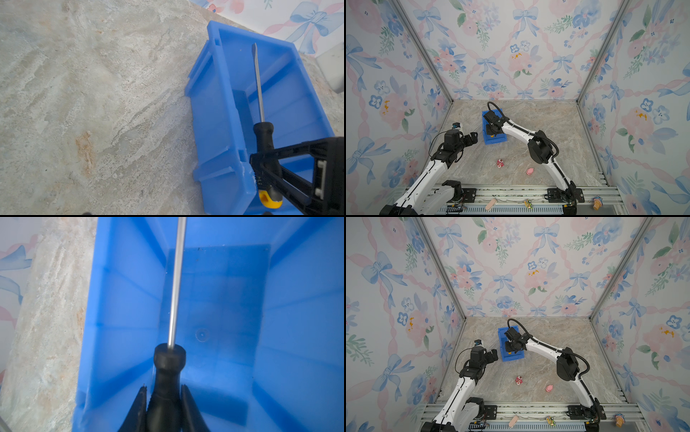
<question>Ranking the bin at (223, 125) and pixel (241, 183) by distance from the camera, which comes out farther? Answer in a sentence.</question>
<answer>It's the bin at (223, 125).</answer>
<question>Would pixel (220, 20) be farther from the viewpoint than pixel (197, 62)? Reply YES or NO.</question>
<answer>YES.</answer>
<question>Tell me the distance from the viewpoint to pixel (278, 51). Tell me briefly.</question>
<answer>Somewhere near 27.6 cm.</answer>
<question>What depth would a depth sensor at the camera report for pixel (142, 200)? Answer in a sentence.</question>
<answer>Its depth is about 21.1 cm.</answer>
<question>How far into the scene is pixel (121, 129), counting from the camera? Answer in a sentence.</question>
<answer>The depth is 24.6 cm.</answer>
